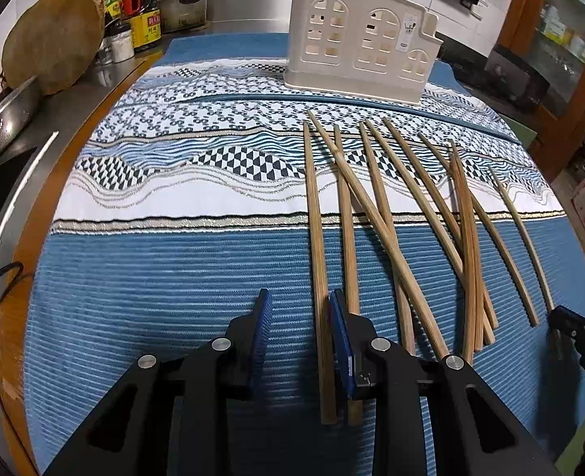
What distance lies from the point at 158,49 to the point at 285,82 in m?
0.490

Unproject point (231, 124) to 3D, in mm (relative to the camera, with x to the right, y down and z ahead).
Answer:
(-58, -105, 212)

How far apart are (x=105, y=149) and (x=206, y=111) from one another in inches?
4.39

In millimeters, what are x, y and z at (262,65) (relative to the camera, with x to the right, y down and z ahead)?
(-48, -260, 310)

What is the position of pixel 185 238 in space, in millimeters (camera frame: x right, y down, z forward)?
(-68, 0, 148)

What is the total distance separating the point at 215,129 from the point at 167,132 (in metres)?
0.048

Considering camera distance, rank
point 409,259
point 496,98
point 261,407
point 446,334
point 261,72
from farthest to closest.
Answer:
point 496,98 > point 261,72 > point 409,259 > point 446,334 > point 261,407

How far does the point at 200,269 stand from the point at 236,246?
2.6cm

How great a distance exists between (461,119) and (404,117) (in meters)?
0.126

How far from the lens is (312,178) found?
0.180 metres

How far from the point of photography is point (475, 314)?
0.404ft

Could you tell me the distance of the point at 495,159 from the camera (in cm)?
25.5

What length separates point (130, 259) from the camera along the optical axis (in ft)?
0.444

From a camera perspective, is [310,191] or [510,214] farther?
[510,214]

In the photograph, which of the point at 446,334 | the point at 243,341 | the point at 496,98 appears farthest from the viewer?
the point at 496,98

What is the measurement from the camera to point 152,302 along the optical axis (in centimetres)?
12.4

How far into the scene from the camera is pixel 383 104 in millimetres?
262

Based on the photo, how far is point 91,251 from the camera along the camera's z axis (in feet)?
0.437

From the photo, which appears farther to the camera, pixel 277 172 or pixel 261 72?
pixel 261 72

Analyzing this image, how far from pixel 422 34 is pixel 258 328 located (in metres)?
0.337

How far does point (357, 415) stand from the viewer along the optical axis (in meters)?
0.099

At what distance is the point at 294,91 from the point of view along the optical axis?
0.256 metres

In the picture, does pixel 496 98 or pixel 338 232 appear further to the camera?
pixel 496 98
